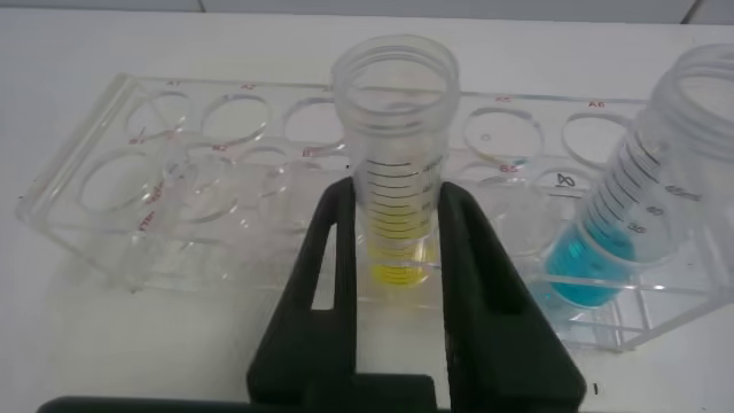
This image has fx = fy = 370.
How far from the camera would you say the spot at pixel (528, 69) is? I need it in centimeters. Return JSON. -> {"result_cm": 26.6}
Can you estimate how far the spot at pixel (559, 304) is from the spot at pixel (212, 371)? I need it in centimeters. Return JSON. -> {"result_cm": 15.8}
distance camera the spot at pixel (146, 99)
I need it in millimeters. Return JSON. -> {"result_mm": 272}
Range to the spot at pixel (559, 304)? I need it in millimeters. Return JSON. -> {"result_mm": 160}
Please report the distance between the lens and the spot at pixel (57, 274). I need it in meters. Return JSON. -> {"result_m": 0.200}
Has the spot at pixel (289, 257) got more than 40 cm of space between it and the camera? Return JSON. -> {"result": false}
